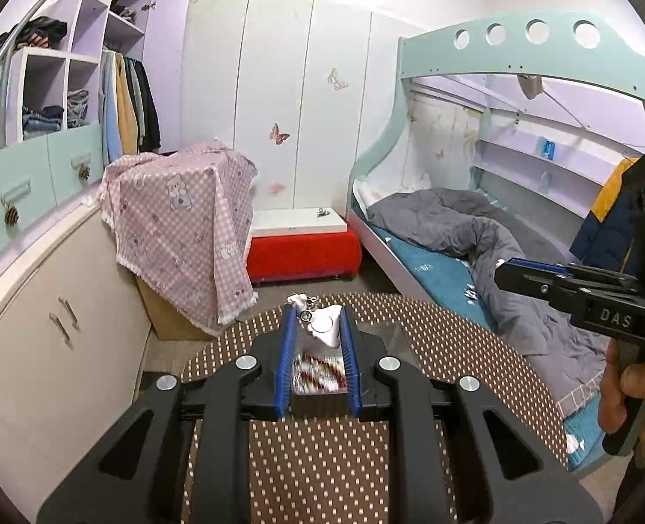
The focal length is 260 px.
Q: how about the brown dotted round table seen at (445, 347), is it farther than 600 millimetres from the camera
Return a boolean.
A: false
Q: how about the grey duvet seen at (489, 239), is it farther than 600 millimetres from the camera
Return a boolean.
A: true
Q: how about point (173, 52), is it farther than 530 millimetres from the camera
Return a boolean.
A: true
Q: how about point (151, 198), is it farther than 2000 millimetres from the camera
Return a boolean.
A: false
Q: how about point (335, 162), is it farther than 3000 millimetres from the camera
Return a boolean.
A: false
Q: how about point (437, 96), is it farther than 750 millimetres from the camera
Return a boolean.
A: true
